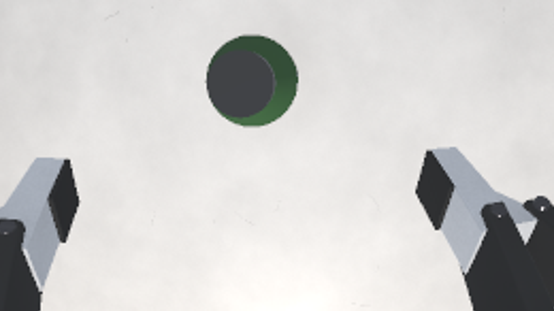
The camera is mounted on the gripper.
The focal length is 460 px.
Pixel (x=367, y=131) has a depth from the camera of 14.2 in.
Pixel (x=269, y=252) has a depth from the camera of 15.1 in.
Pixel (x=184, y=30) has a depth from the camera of 13.9 in.
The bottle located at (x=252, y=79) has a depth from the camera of 7.8 in.
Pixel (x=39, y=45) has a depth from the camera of 14.2 in.
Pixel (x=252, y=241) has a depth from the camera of 15.0 in.
